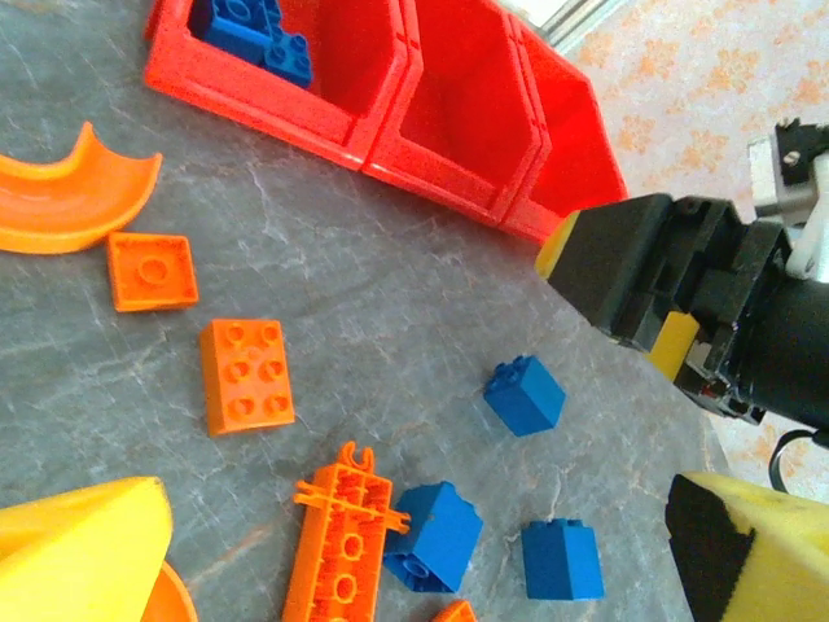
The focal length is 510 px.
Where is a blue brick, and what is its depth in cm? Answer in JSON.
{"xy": [430, 557], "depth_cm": 22.9}
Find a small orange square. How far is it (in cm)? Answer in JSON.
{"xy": [150, 266], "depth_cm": 21.9}
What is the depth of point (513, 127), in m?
0.370
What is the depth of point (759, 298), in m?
0.197
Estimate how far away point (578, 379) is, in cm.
42.1
